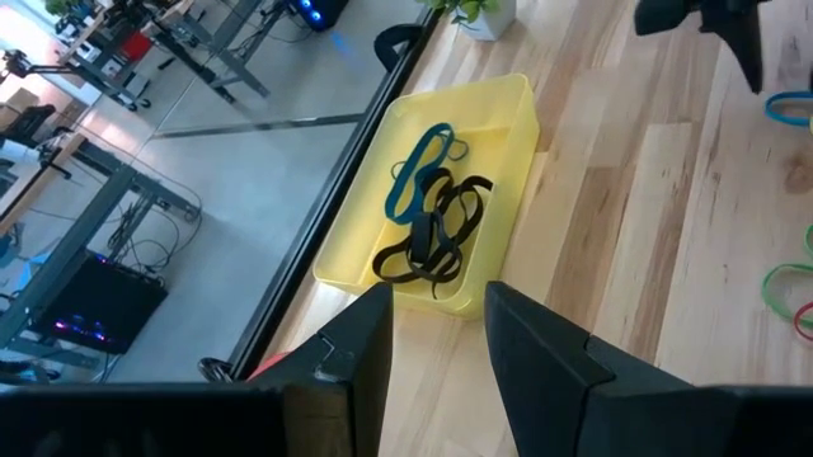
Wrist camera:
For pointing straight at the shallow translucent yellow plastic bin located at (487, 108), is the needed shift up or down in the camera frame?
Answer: Nudge it up.
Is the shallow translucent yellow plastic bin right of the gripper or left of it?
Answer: That's right.
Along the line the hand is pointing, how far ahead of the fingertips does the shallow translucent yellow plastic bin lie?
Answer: 403 millimeters along the approach axis.
